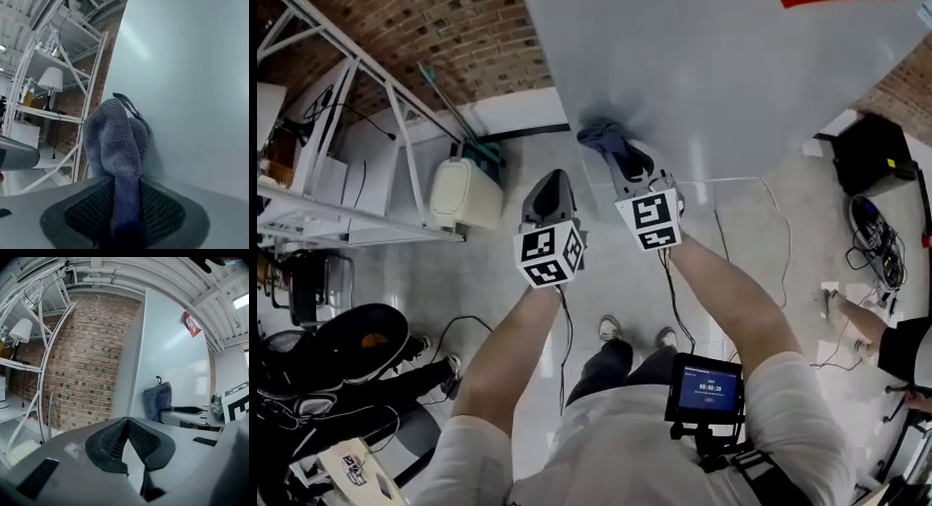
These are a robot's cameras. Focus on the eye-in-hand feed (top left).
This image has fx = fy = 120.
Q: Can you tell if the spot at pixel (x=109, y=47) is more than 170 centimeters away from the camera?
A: No.
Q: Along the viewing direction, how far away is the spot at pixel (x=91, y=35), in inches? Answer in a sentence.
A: The distance from the camera to the spot at pixel (x=91, y=35) is 39.3 inches.
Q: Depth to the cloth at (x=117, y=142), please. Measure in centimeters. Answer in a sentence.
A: The cloth at (x=117, y=142) sits 10.0 centimeters from the camera.
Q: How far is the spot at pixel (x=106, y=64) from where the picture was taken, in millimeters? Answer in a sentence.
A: The estimated depth of the spot at pixel (x=106, y=64) from the camera is 1139 millimeters.
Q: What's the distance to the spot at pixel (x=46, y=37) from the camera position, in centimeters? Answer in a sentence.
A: The spot at pixel (x=46, y=37) lies at roughly 73.7 centimeters from the camera.
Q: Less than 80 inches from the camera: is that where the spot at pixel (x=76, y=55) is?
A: Yes.
